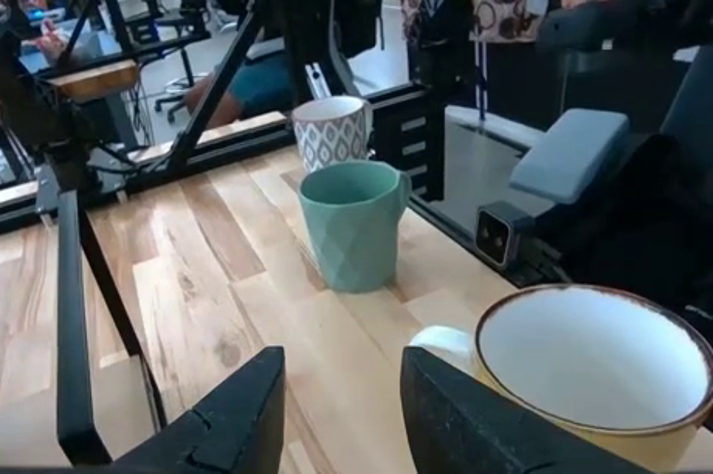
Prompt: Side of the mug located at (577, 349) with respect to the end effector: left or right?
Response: Right

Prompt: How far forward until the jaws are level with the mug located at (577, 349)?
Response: Roughly 0.13 m

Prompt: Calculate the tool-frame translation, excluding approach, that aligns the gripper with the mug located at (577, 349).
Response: Right by 0.13 m; down by 0.06 m

